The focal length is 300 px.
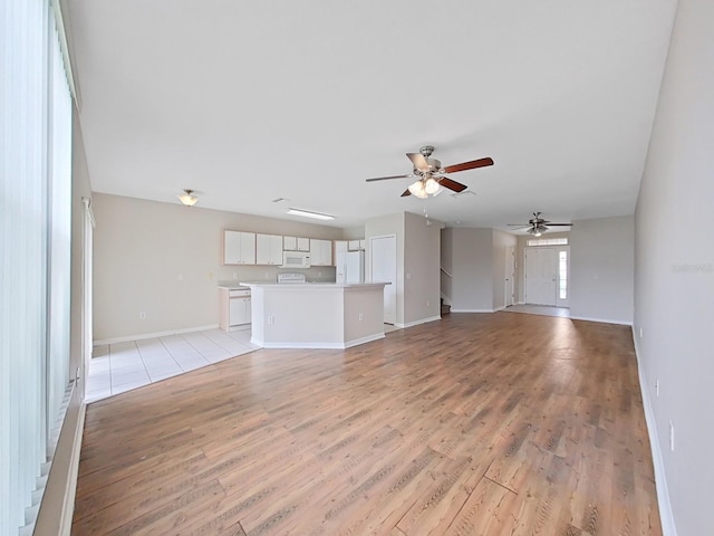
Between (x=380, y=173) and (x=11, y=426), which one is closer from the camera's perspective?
(x=11, y=426)

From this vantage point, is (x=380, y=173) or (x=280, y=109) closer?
(x=280, y=109)

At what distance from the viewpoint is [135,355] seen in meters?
4.42

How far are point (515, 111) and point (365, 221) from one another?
17.1 feet

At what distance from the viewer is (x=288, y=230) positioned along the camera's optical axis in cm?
768

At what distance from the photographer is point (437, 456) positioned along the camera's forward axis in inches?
82.6

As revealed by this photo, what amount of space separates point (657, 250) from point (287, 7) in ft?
10.3

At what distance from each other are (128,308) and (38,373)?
5101 mm

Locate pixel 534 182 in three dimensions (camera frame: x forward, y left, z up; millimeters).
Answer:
(4207, -2534, 1215)

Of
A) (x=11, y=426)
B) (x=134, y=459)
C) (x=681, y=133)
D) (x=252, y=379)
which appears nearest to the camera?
(x=11, y=426)

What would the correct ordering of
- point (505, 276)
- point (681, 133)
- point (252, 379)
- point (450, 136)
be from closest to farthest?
point (681, 133), point (450, 136), point (252, 379), point (505, 276)

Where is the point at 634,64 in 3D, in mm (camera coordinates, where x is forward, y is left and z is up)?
(1820, -1708, 1255)

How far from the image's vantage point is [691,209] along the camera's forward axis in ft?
4.20

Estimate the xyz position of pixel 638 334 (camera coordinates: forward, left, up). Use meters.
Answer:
(4.51, -4.30, -1.01)

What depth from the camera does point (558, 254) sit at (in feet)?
31.5

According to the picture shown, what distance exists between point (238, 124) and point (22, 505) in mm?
2641

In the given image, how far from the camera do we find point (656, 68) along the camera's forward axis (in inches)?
73.1

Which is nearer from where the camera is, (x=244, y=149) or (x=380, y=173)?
(x=244, y=149)

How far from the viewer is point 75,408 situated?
2.09 metres

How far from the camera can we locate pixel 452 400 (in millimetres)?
2971

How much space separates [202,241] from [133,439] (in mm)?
4561

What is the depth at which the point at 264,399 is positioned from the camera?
300 centimetres

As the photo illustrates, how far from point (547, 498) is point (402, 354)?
2.83m
